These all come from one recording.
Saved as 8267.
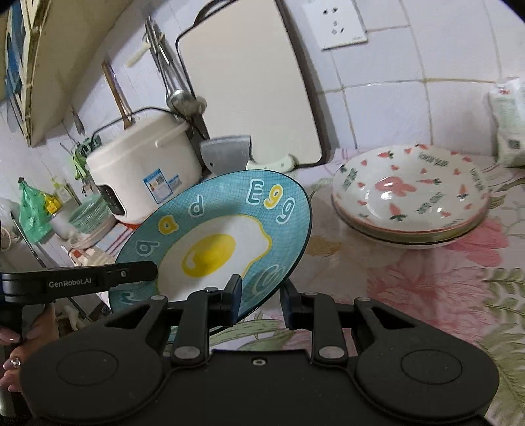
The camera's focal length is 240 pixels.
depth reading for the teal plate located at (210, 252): 20.6 centimetres
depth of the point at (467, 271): 16.6 centimetres
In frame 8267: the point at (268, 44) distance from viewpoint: 34.2 centimetres
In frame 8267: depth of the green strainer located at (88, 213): 58.3 centimetres
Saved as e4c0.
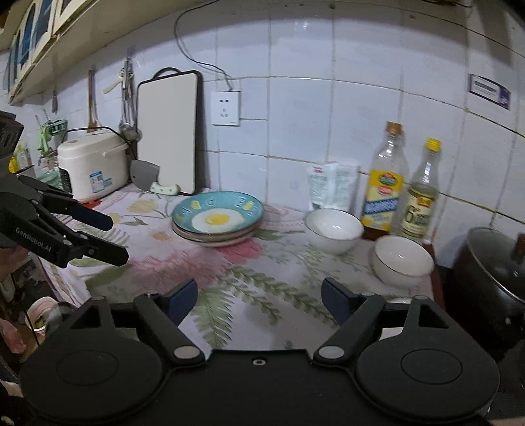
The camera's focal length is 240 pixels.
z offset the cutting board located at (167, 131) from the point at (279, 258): 19.9 centimetres
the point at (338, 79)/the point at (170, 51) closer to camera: the point at (338, 79)
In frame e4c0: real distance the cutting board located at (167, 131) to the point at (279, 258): 50.9 centimetres
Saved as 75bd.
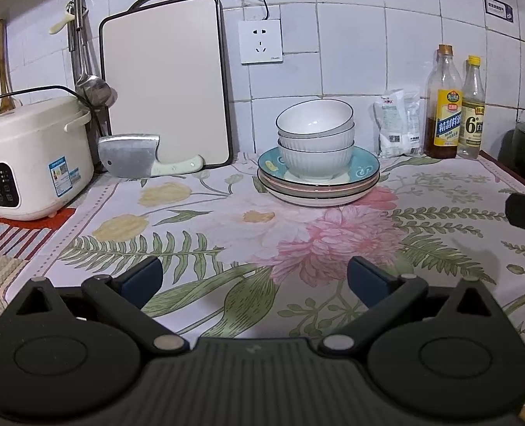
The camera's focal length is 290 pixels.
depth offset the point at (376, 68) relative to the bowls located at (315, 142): 15.1 centimetres
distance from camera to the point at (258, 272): 31.5 centimetres
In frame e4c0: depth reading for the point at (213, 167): 70.2 centimetres
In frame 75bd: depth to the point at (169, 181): 53.7 centimetres
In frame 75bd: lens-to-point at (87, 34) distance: 48.4 centimetres
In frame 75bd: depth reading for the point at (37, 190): 40.5 centimetres
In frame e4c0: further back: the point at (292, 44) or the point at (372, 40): the point at (292, 44)
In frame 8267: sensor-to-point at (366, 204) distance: 27.6 centimetres
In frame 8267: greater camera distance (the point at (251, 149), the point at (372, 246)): the point at (251, 149)
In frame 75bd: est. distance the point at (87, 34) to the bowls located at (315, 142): 58.2 centimetres
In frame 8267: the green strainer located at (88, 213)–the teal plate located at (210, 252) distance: 59.2 centimetres
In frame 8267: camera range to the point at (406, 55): 26.3 centimetres
